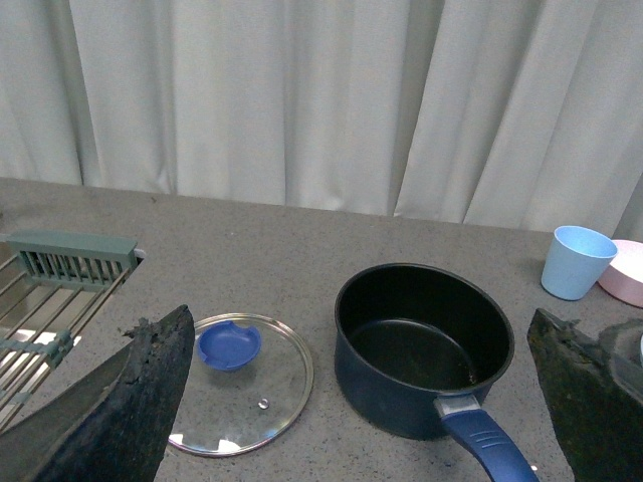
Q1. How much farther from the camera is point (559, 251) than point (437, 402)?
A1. The gap is 21.8 cm.

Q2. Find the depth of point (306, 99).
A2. It's 63.4 cm away.

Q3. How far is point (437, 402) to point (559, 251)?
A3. About 33.6 cm, straight-line.

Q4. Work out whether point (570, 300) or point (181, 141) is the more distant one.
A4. It's point (181, 141).

